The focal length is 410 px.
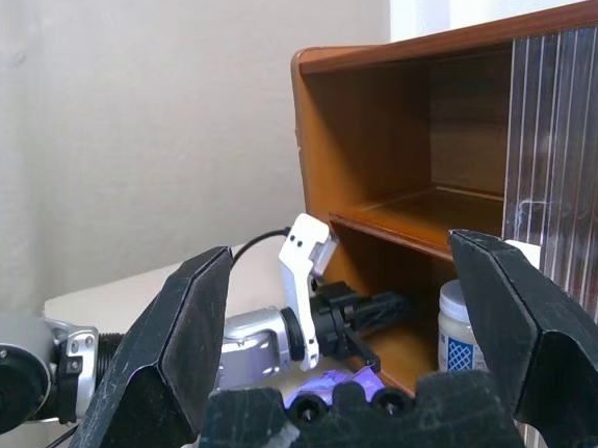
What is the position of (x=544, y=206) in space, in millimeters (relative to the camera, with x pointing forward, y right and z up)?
(226, 136, 10)

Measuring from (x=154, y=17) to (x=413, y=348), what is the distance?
684 millimetres

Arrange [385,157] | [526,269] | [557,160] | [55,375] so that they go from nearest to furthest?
[526,269], [557,160], [55,375], [385,157]

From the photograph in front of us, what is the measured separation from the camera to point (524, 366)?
70 mm

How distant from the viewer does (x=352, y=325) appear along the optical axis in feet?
1.247

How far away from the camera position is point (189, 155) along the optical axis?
79.3cm

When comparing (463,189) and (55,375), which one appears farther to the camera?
(463,189)

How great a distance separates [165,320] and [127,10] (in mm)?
774

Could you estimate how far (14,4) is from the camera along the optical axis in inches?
24.22

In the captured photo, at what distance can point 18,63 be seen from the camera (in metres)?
0.636

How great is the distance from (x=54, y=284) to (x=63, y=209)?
0.467ft

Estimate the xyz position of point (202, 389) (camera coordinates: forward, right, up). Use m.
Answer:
(0.081, -0.019, -0.033)

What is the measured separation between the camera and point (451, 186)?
47.0cm

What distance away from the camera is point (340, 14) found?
2.838 feet

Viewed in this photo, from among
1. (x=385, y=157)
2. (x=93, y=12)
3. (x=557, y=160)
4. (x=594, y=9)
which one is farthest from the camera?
(x=93, y=12)

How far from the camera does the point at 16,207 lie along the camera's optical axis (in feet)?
2.231

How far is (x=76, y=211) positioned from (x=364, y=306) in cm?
58.0

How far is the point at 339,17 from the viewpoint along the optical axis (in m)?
0.866

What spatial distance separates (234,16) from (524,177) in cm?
69.9

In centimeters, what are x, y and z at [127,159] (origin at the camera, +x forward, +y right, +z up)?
(74.4, -31.7, 11.9)

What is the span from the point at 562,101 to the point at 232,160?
0.685 m

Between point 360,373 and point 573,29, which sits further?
point 360,373

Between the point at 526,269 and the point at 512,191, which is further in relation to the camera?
the point at 512,191
